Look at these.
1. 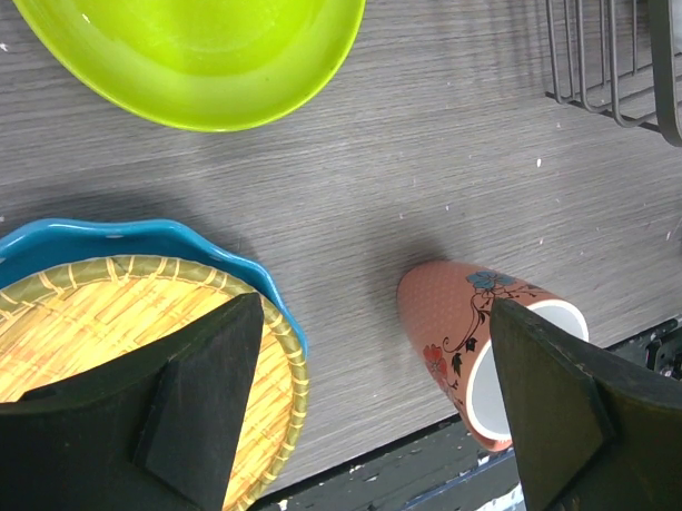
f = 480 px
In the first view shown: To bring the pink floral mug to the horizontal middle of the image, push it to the left.
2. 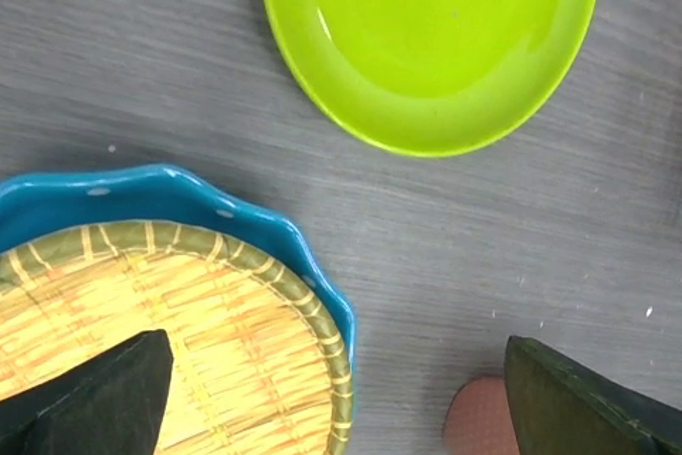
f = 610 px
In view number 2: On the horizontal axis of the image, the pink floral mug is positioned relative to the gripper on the right.
